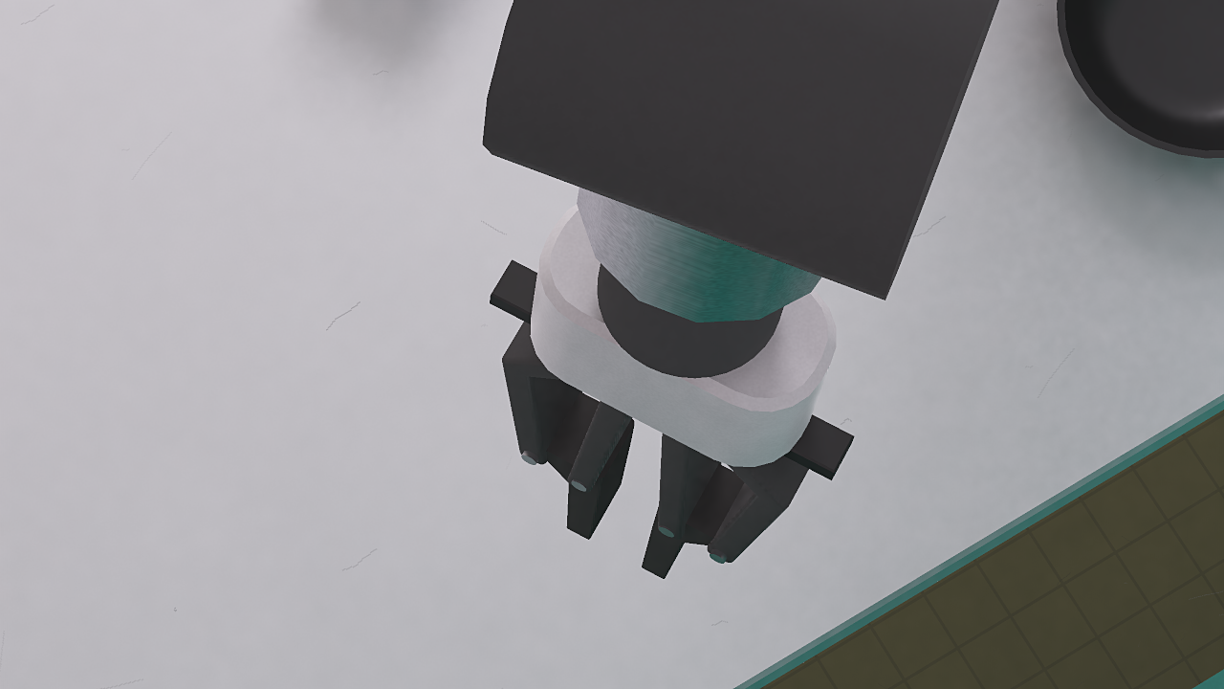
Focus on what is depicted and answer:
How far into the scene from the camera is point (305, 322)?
120.8 centimetres

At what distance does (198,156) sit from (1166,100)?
0.366 metres

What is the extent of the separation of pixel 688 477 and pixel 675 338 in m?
0.100

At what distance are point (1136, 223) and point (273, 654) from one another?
1.179 feet

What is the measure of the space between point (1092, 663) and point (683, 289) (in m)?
1.243

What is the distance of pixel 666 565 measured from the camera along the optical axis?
0.881m

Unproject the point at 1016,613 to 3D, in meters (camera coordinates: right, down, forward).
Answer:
(0.235, 0.157, 1.890)

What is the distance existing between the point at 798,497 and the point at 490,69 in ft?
0.663

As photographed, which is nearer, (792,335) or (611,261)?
(611,261)

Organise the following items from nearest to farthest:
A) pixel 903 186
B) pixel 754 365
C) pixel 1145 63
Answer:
pixel 903 186
pixel 754 365
pixel 1145 63

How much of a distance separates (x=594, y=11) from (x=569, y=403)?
10.16 inches

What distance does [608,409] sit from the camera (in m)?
0.802

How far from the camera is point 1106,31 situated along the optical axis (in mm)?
1232

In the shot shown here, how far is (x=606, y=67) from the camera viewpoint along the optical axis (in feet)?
2.007

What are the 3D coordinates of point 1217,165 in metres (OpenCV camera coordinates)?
(0.229, -0.068, 1.225)

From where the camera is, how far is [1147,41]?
1.233 m

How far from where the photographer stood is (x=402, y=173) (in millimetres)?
1223

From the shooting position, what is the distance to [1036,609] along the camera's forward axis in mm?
1891

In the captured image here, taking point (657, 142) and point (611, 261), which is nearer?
point (657, 142)

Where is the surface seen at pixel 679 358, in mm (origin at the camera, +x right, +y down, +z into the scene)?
(15, 3, 736)

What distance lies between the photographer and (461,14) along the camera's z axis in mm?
1239

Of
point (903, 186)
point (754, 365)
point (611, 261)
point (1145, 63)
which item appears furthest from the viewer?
point (1145, 63)
